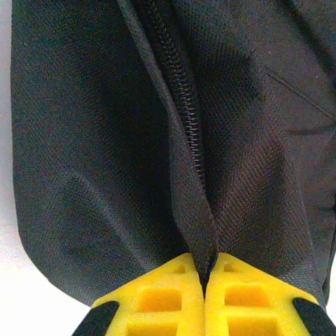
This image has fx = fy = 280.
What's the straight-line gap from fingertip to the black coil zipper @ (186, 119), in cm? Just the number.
5.3

